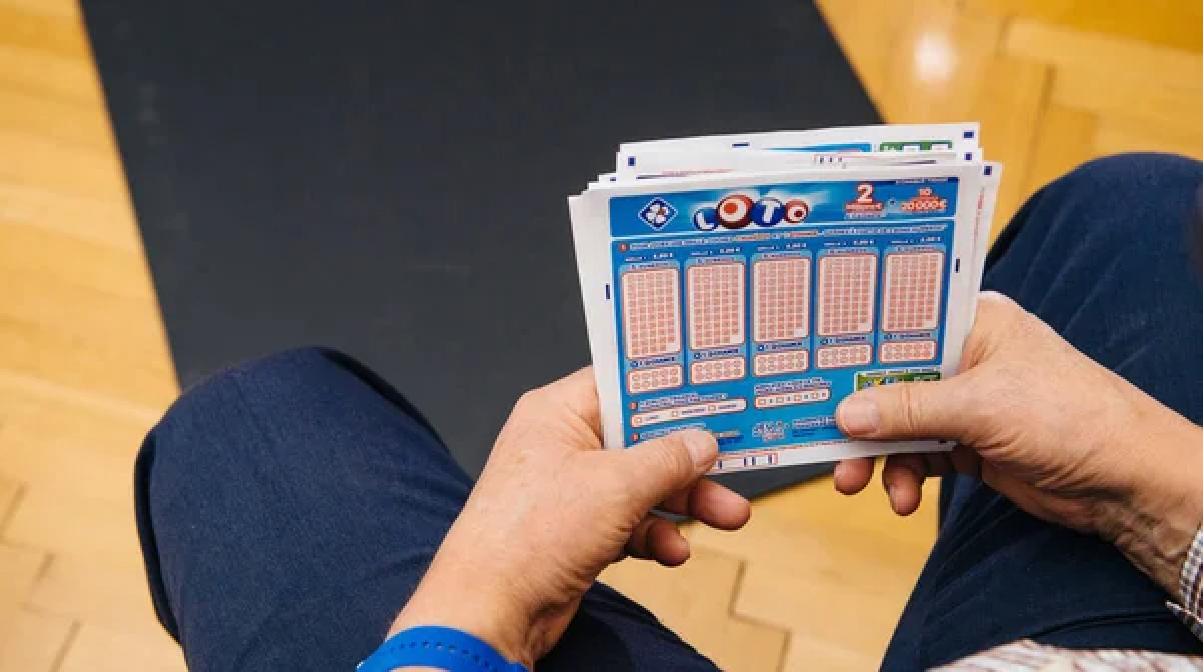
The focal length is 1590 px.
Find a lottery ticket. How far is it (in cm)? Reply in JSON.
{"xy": [778, 281], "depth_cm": 73.8}
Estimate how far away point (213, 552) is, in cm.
76.1
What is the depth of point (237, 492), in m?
0.78
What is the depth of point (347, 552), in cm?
75.0
